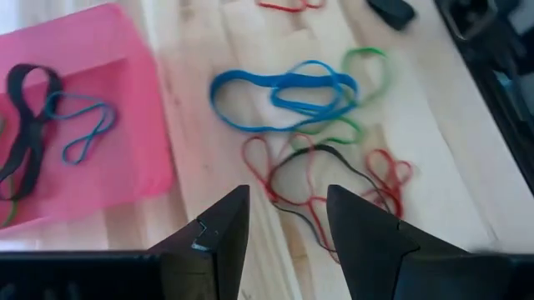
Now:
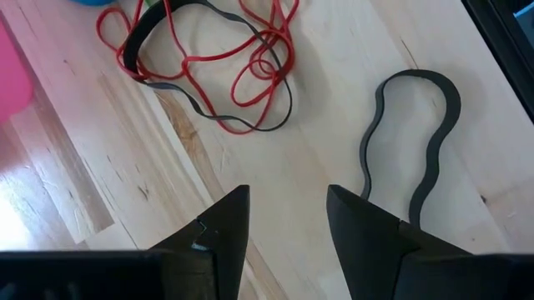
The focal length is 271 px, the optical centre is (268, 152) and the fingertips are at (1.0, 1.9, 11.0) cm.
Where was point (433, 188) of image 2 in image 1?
out of view
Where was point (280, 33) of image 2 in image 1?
[392, 193]
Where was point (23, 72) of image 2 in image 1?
[168, 166]
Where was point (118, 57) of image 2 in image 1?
[257, 178]
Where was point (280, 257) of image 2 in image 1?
out of view
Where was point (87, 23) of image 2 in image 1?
[234, 142]
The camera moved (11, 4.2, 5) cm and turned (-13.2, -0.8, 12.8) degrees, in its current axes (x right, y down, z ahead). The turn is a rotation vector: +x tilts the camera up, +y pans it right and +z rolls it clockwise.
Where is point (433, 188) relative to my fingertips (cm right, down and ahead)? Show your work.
In image 1: out of view, so can't triangulate
Depth: about 19.2 cm
Right of the camera = (x - centre x) * depth / focal length = (433 - 268) * 19.2 / 271 = 11.7 cm
Down from the camera = (y - centre y) * depth / focal length = (188 - 152) * 19.2 / 271 = 2.6 cm
Offset = (right, down, depth) - fingertips = (11.7, 2.6, 19.2) - (1.0, 1.9, 11.0) = (10.7, 0.7, 8.2) cm
Between the fingers? no
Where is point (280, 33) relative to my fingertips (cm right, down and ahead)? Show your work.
In image 1: (392, 193)
Lens distortion: small
Without the rotation = (392, 193) rotated by (13.2, 0.8, -12.8) degrees = (396, 102)
Disparity in x = 396 - 280 = 116 px
Pixels from centre = 396 - 268 = 128 px
Depth = (focal length * move right - pixels from centre * move ahead) / disparity = (271 * 11 - 128 * 5) / 116 = (2981 - 640) / 116 = 2341 / 116 = 20.2 cm
Right of the camera = (x - centre x) * depth / focal length = (280 - 268) * 20.2 / 271 = 0.9 cm
Down from the camera = (y - centre y) * depth / focal length = (33 - 152) * 20.2 / 271 = -8.9 cm
Offset = (right, down, depth) - fingertips = (0.9, -8.9, 20.2) - (1.0, 1.9, 11.0) = (-0.1, -10.8, 9.2) cm
Between the fingers? no
